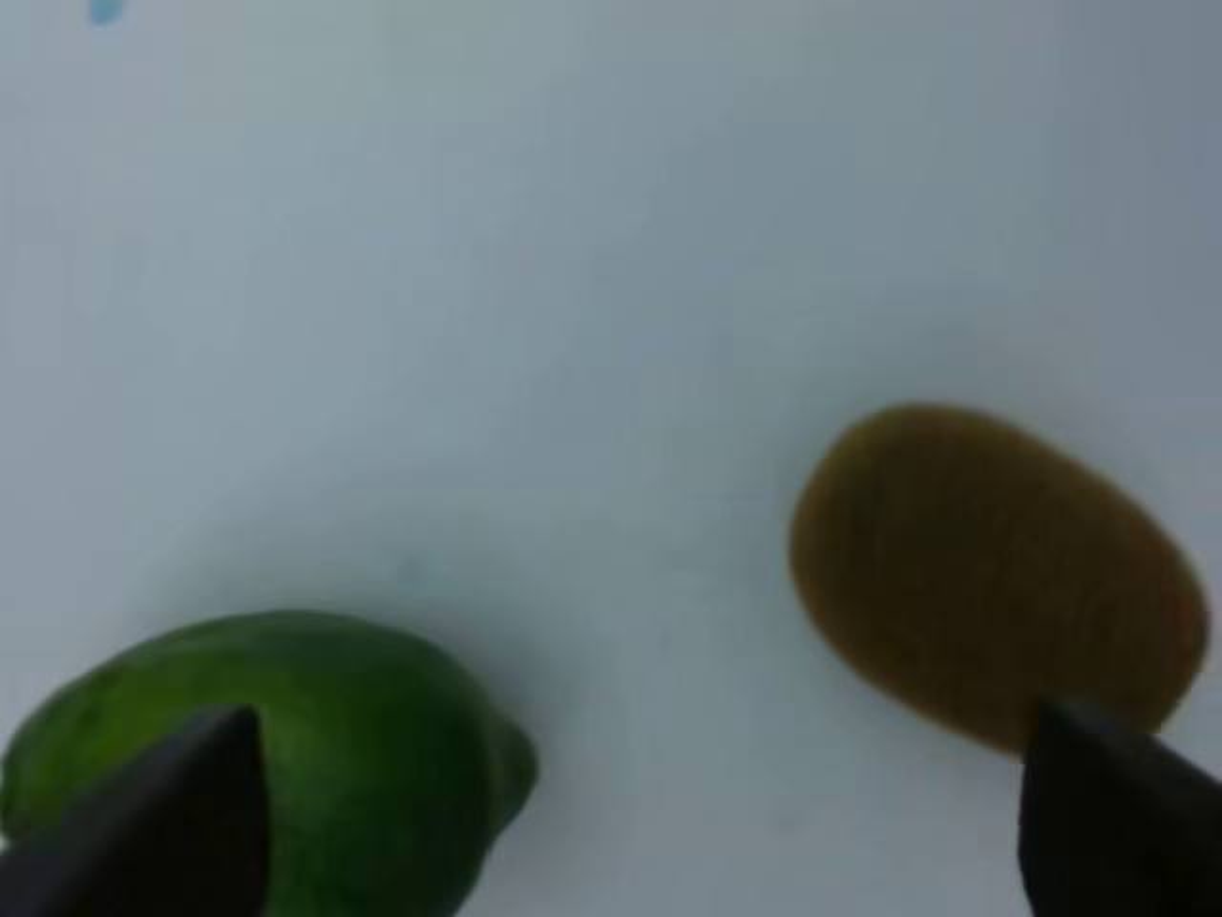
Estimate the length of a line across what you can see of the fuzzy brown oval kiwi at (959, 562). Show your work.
Real size ≈ 8.3 cm
Edge pixels: (813, 475), (1181, 696)
Size in the image = sqrt((1181 - 813)^2 + (696 - 475)^2) = 429 px
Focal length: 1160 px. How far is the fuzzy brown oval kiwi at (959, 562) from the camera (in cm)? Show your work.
Depth = focal length * real size / size in the image = 1160 * 8.3 / 429 = 22.4 cm
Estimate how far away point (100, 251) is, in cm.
22.3
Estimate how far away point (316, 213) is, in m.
0.226
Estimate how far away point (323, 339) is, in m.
0.230
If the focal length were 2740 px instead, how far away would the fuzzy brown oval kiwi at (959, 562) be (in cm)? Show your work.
Depth = focal length * real size / size in the image = 2740 * 8.3 / 429 = 53.0 cm
